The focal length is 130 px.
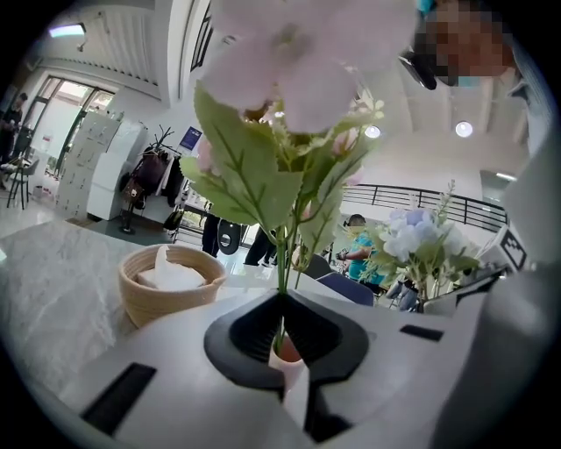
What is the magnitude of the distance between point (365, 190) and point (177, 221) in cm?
591.5

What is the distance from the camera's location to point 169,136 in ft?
6.227

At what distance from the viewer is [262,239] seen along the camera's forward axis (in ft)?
7.377

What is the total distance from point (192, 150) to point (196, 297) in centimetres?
319.2

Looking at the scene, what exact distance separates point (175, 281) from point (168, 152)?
9.325 feet

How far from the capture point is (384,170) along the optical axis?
163.63 inches

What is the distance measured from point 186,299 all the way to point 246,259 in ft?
7.260

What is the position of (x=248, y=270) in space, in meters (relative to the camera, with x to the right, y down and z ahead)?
(-0.149, 0.219, 0.588)

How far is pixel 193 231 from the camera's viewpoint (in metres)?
2.237

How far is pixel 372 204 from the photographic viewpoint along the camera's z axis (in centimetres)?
429.4

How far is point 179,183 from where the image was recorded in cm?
205.5

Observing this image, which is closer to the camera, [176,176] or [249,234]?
[176,176]

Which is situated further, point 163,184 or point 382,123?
point 382,123

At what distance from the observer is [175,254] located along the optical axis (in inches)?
10.32

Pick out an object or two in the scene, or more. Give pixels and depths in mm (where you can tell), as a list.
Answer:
- basket (167, 285): 155 mm
- green stems (282, 263)
- vase (286, 354)

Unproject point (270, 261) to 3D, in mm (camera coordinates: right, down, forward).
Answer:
(-252, 944, 3182)

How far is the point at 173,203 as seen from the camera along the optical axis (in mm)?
2102
